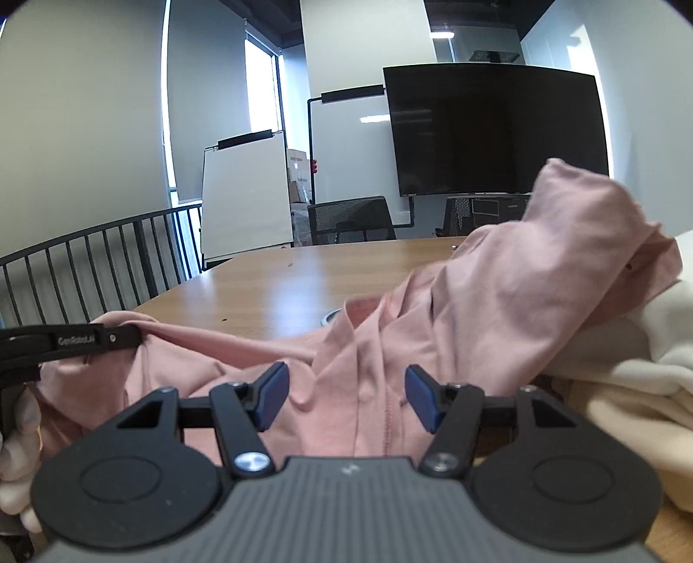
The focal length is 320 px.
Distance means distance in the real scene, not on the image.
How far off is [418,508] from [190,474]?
0.042 m

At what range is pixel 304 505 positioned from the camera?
1.82 inches

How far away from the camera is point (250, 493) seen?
0.048 m

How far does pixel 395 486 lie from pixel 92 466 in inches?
2.42

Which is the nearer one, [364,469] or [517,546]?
[517,546]

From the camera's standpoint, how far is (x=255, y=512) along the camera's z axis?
0.043 m

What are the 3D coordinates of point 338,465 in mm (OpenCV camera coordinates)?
(-2, 33, 58)

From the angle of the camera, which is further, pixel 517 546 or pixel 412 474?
pixel 412 474

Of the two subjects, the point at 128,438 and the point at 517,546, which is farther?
the point at 128,438

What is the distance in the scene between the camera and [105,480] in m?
0.042

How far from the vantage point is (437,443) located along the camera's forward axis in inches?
2.55

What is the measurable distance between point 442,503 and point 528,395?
0.184 feet

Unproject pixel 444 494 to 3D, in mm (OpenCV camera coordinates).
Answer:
(17, 35, 48)

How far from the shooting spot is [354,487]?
0.168ft

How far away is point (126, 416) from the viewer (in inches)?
2.81

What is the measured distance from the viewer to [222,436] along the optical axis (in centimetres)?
6.7
